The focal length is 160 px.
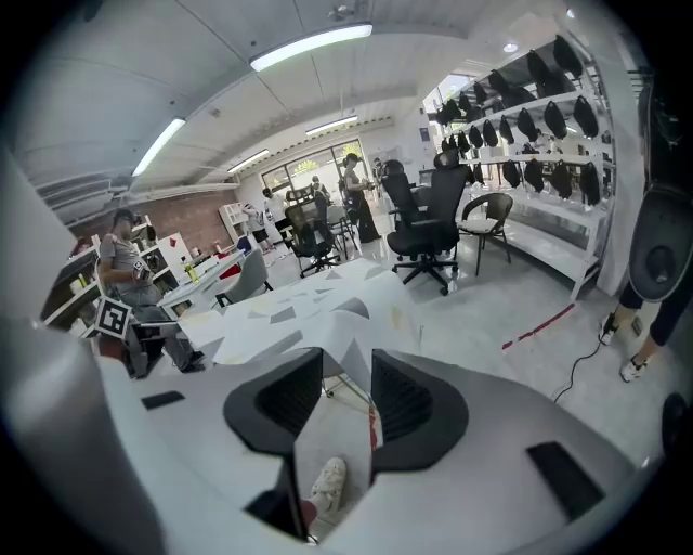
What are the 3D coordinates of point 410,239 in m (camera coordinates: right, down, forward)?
(0.541, -0.267, 1.284)

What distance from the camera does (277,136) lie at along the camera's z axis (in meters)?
2.847

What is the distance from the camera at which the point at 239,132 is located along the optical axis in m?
2.285

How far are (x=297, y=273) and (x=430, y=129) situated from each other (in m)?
5.576

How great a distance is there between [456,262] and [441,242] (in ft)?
1.702

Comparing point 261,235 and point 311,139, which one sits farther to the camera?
point 261,235

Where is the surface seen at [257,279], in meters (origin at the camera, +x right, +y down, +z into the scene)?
(-0.665, 0.059, 1.143)

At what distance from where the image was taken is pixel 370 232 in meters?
2.933

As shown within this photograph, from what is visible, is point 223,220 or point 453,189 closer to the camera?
point 453,189

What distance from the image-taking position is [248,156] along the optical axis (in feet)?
11.113

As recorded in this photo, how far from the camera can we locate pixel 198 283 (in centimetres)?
91.1

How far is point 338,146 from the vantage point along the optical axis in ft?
13.000

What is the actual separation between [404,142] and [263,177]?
14.285ft

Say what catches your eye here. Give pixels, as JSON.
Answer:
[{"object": "tablecloth", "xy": [344, 352]}]

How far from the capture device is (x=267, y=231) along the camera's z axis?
5.323 meters

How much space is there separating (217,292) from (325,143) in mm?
4676

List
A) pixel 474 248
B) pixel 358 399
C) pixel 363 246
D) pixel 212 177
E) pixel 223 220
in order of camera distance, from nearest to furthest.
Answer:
pixel 358 399 → pixel 474 248 → pixel 363 246 → pixel 212 177 → pixel 223 220

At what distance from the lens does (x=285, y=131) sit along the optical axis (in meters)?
2.761
